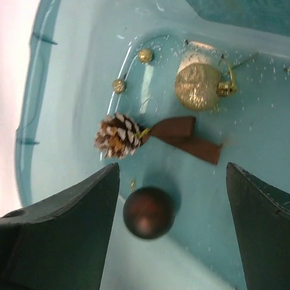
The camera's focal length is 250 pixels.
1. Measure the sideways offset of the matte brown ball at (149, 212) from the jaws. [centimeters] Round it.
Left by 2 cm.
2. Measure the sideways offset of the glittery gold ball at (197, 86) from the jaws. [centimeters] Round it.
Right by 2 cm.
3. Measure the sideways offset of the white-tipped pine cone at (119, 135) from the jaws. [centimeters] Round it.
Left by 5 cm.
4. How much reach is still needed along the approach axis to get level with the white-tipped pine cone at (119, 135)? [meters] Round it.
~0.06 m.
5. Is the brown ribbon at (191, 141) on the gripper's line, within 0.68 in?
No.
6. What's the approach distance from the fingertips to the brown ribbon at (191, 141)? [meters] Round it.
~0.05 m.
